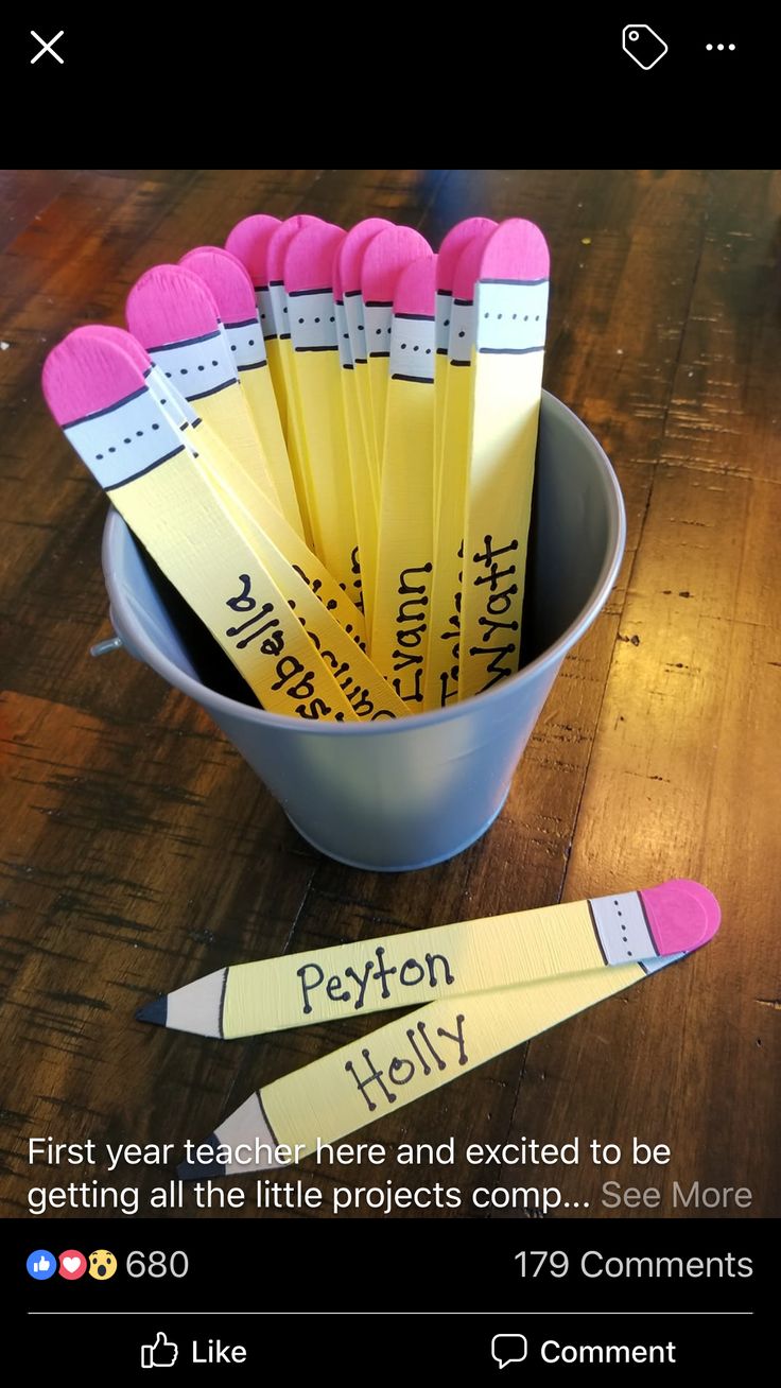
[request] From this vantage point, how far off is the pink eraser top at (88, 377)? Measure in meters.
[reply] 0.263 m.
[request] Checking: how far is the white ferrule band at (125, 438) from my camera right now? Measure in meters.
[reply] Looks like 0.271 m.
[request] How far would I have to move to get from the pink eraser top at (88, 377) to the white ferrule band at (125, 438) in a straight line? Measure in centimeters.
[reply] Looks like 1.5 cm.
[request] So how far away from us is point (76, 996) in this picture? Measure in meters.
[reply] 0.331 m.
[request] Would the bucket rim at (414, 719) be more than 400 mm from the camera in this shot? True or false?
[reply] False.
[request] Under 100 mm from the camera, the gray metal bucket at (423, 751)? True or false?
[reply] False.
